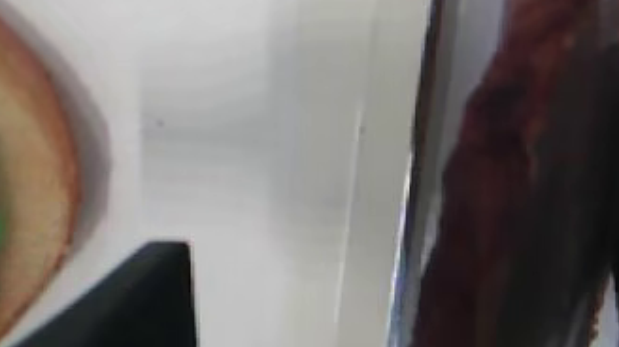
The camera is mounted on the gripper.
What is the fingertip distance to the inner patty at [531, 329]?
0.8 in.
